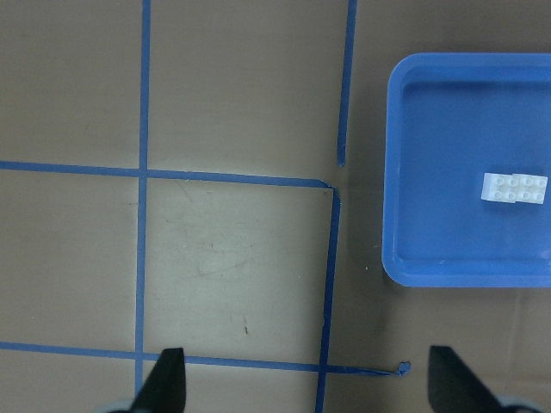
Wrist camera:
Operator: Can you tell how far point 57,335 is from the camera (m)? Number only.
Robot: 0.525
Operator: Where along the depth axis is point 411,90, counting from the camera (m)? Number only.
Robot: 0.475
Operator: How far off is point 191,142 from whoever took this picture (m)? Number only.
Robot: 0.490
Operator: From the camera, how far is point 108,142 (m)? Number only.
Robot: 0.493
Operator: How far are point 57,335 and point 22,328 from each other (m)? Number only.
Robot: 0.047
